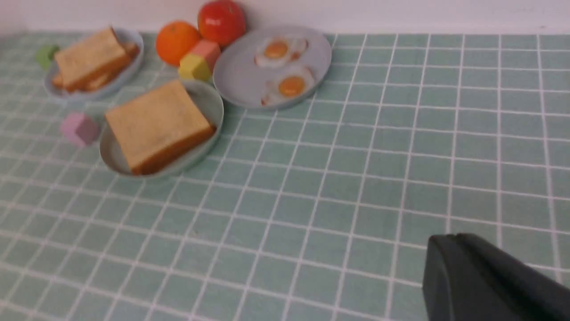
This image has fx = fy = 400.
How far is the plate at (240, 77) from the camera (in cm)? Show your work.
True size ≈ 18.6 cm
Edges: (213, 79), (331, 58)
Size in pixels = √((331 − 213)² + (79 − 58)²) = 120 px
Depth = focal length × true size ÷ size in pixels = 400 × 18.6 ÷ 120 = 62.0 cm
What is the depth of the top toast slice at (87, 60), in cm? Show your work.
True size ≈ 11.1 cm
Edges: (61, 74), (120, 44)
Size in pixels = √((120 − 61)² + (74 − 44)²) = 66 px
Depth = focal length × true size ÷ size in pixels = 400 × 11.1 ÷ 66 = 67.3 cm
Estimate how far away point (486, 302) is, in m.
0.085
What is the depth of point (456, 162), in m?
0.469
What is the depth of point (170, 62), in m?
0.679
